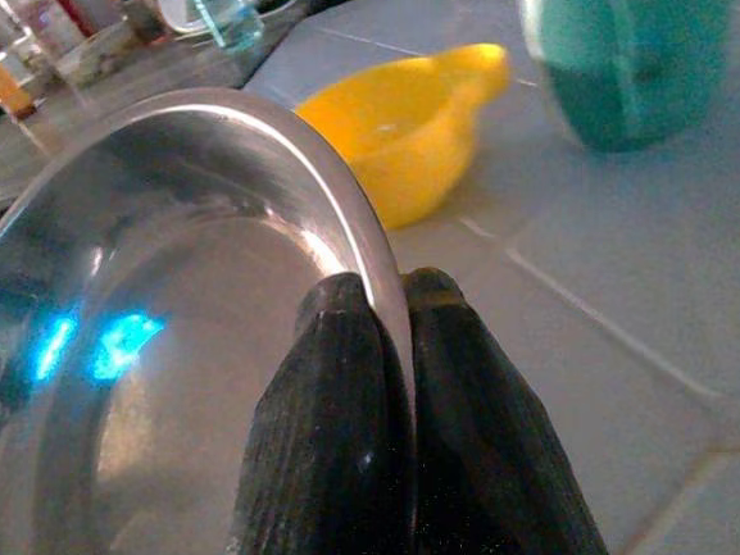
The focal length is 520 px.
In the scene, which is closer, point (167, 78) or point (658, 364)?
point (658, 364)

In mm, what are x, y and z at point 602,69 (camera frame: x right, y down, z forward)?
(86, -77, 192)

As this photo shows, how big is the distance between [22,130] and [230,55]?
574mm

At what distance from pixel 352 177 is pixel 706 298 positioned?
0.130m

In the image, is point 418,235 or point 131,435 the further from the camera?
point 418,235

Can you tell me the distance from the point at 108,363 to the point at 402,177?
0.128 metres

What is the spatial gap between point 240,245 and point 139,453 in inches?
2.69

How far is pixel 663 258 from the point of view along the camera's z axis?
180mm

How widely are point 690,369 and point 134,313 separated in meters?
0.166

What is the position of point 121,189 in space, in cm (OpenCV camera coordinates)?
(-7.4, -2.6, 15.1)

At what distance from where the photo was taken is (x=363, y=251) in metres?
0.082

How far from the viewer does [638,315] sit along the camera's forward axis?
16.5 cm

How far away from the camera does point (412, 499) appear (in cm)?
6.7

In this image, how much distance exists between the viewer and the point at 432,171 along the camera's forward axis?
218 millimetres

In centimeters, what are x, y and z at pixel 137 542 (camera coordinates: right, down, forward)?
(-6.3, 7.2, 14.1)

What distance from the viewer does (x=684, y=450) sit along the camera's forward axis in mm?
132

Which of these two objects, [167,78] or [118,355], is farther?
[167,78]

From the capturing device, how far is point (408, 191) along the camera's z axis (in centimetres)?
22.0

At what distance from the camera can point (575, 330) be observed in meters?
0.170

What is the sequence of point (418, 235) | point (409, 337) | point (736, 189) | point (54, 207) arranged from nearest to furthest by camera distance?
point (409, 337) → point (54, 207) → point (736, 189) → point (418, 235)

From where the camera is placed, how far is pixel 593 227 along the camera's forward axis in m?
0.204

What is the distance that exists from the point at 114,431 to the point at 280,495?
127 millimetres

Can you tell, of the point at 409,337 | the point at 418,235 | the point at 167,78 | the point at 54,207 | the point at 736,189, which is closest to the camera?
the point at 409,337
